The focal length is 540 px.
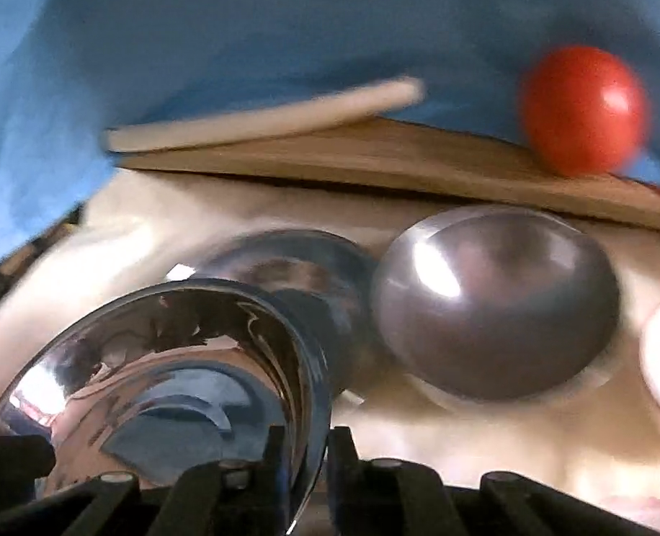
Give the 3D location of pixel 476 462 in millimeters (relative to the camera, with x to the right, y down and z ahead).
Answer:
(69, 90, 233)

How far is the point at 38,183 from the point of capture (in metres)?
0.372

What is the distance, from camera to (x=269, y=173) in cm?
35.1

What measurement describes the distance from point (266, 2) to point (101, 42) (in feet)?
0.421

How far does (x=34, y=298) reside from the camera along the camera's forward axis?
0.352 m

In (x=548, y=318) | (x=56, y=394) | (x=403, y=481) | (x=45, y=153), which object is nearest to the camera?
(x=403, y=481)

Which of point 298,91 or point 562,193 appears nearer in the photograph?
point 562,193

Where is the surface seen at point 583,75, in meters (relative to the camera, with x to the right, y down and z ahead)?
(0.125, -0.097, 0.232)

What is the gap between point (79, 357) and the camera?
0.629 ft

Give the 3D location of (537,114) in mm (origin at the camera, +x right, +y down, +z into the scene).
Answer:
(106, -80, 254)

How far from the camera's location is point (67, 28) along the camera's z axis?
32.9cm

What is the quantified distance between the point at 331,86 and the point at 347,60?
2.3 centimetres

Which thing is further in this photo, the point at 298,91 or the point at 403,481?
the point at 298,91

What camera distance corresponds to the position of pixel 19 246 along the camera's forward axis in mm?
371

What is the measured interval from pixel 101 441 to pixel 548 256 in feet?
0.735

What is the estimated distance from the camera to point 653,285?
0.900 ft

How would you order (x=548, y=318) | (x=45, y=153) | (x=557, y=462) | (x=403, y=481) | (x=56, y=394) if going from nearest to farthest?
(x=403, y=481)
(x=56, y=394)
(x=557, y=462)
(x=548, y=318)
(x=45, y=153)

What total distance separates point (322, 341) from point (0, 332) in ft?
0.755

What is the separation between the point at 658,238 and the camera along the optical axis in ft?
0.941

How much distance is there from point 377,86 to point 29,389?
0.884 feet

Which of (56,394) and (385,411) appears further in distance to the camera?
(385,411)

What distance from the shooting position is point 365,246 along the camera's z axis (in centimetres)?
35.0

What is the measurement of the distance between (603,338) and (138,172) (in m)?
0.354
